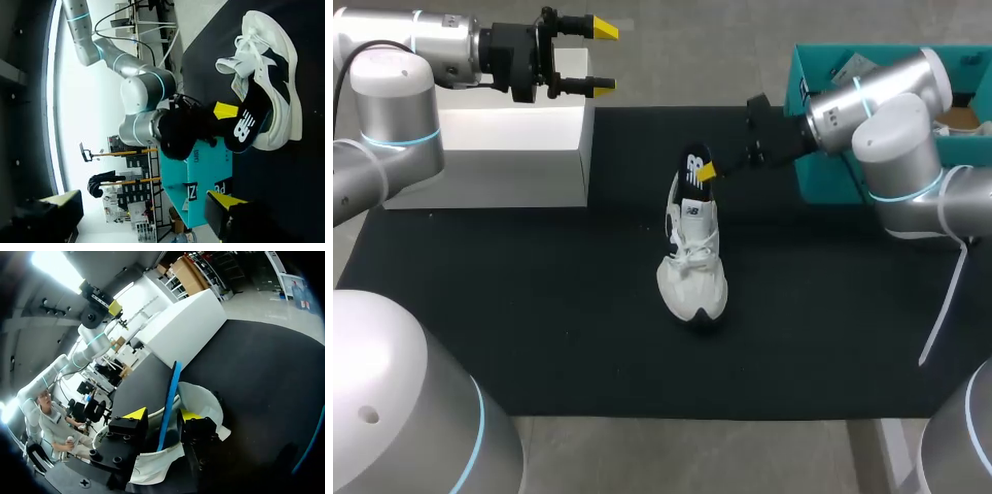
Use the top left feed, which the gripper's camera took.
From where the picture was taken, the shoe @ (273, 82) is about 0.24 m away.
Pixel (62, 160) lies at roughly 2.99 m from the camera.
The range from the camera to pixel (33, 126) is 2.58 m.
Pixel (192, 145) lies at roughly 0.35 m from the camera.
